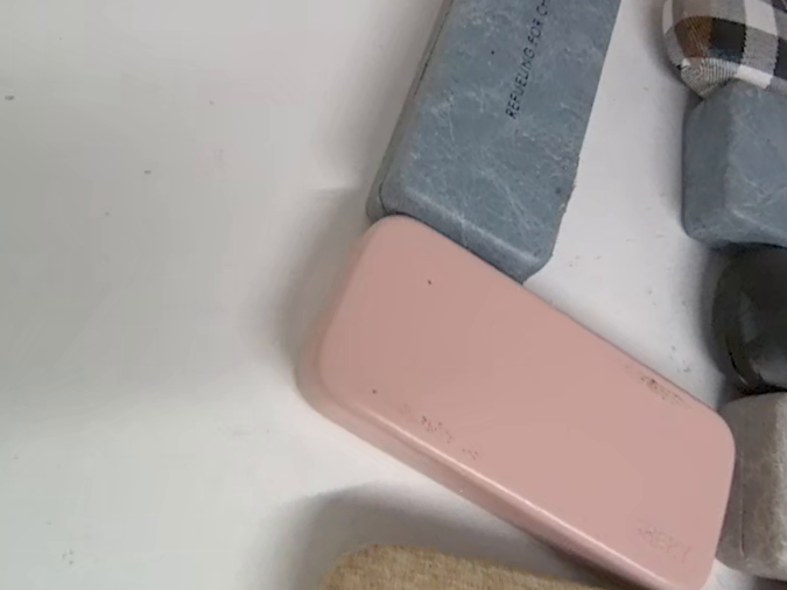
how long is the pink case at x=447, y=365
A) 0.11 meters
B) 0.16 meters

B

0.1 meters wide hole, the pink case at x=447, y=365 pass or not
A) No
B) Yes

B

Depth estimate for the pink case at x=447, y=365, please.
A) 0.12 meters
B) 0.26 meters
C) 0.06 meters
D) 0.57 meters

B

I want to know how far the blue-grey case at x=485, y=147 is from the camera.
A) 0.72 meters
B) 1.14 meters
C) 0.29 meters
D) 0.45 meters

C

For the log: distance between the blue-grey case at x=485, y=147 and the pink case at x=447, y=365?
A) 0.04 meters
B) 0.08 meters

B

